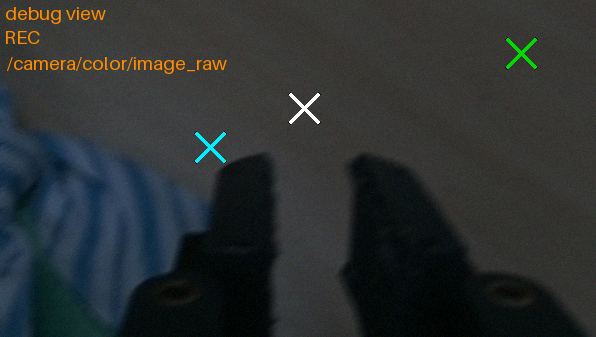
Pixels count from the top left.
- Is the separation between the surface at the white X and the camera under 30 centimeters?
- yep
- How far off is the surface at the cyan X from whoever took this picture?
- ~15.5 centimeters
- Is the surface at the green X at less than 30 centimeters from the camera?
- yep
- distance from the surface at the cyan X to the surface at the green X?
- ~9.7 centimeters
